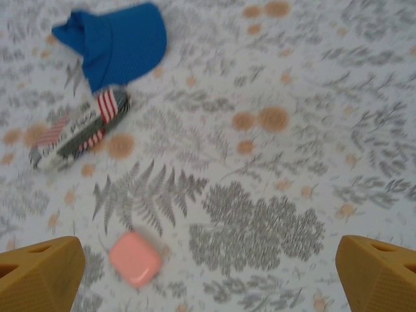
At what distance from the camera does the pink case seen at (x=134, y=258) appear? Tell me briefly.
The pink case seen at (x=134, y=258) sits about 0.288 meters away.
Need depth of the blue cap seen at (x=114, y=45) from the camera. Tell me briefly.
I'd estimate 0.386 meters.
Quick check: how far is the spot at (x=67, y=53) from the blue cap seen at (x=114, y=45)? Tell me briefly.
Looks like 0.123 meters.
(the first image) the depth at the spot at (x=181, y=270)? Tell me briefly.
Depth: 0.294 meters.
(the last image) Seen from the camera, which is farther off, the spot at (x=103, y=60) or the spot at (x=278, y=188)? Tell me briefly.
It's the spot at (x=103, y=60).
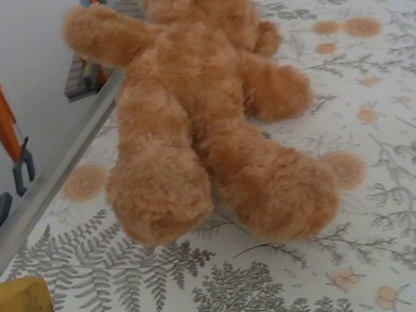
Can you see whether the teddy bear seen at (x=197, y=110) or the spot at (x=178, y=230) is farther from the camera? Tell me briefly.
I'd go with the teddy bear seen at (x=197, y=110).
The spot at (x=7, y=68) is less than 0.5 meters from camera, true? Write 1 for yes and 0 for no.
1
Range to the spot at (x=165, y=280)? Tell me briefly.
I'd estimate 0.302 meters.
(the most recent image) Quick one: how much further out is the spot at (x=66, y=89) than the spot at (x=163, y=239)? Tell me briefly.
Approximately 0.235 meters.
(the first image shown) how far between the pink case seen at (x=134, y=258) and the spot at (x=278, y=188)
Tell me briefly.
Roughly 0.187 meters.
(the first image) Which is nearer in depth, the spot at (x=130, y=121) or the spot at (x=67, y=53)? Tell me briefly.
That would be the spot at (x=130, y=121).
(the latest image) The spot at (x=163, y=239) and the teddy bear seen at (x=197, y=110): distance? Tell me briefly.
It comes to 0.110 meters.
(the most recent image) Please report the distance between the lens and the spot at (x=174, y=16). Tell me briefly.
Approximately 0.374 meters.
